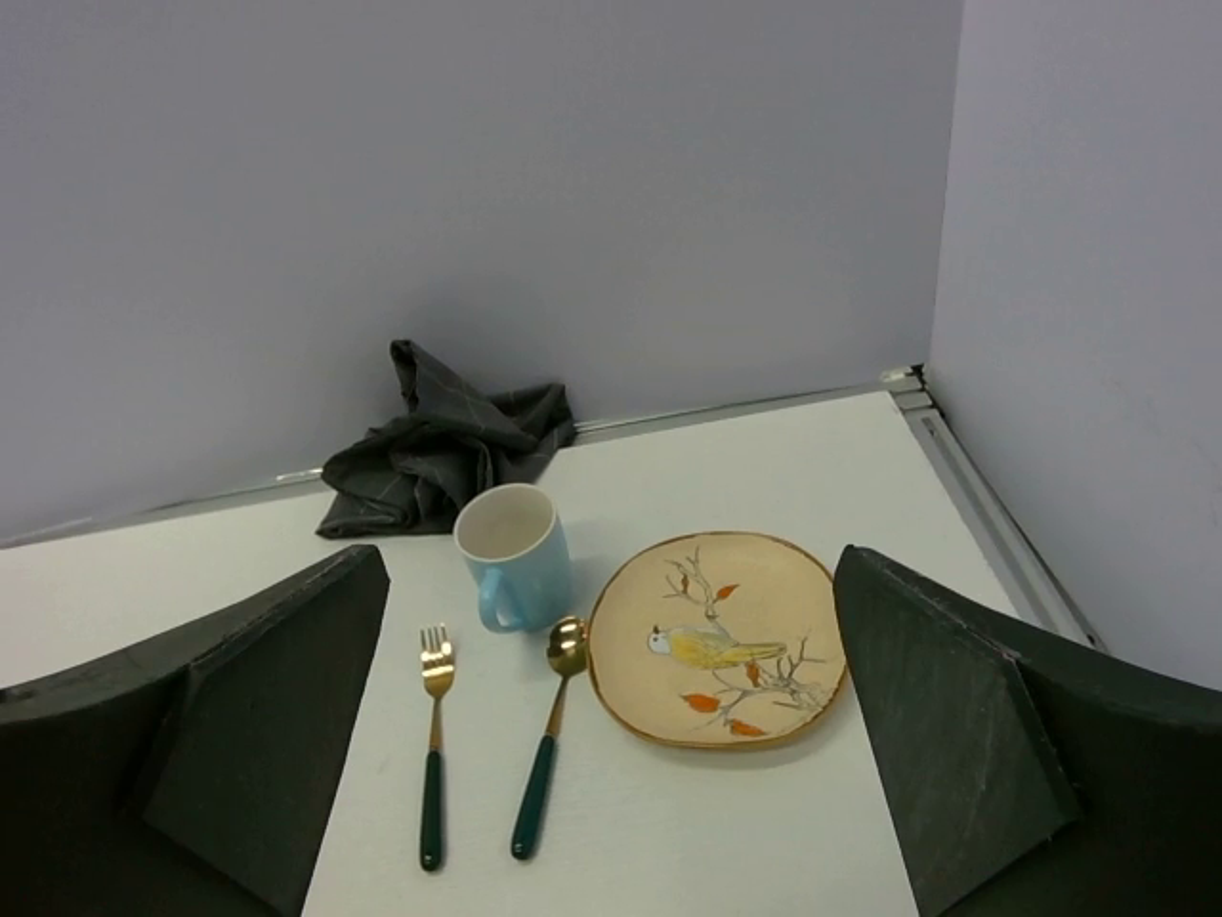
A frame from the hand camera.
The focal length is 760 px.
### please estimate depth for the blue mug located at (531, 593)
(Unit: mm) No need to be exact. Return JSON.
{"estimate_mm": 577}

### please estimate depth for the bird-painted plate located at (715, 635)
(Unit: mm) No need to be exact. Return JSON.
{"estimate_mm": 569}

### please estimate depth for the spoon located at (566, 640)
(Unit: mm) No need to be exact. Return JSON.
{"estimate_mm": 581}

### please estimate depth for the fork located at (434, 640)
(Unit: mm) No need to be exact. Return JSON.
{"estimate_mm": 628}

### please estimate depth for the grey placemat located at (461, 440)
(Unit: mm) No need to be exact. Return JSON.
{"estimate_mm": 744}

### Can I get the width of the blue mug located at (531, 593), in mm? No need to be exact. Return JSON.
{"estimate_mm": 75}

### Longest visible extent of the blue mug located at (531, 593), in mm? No need to be exact. Return JSON.
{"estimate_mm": 118}

